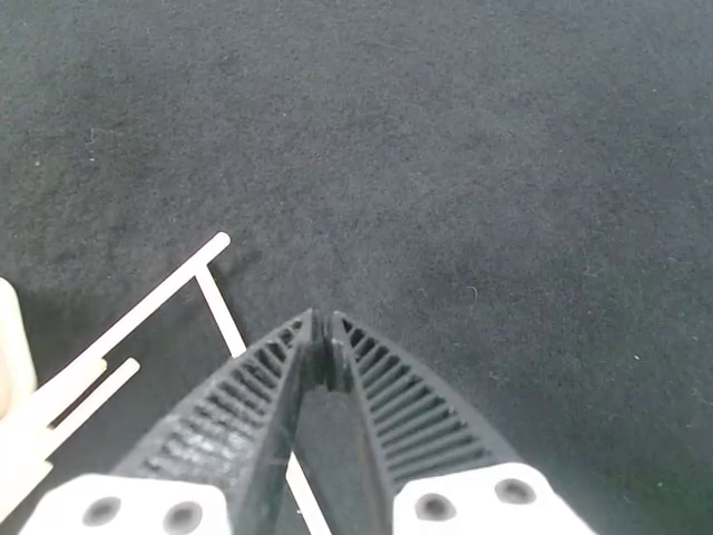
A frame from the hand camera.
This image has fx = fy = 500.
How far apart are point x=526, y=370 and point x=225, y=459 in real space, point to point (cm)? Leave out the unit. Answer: 12.2
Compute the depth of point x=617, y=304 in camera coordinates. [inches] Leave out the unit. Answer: 7.0
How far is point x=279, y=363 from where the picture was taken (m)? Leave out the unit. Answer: 0.113
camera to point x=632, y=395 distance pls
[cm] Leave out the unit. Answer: 16.8
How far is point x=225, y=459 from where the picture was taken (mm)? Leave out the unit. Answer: 86
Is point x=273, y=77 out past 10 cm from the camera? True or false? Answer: true
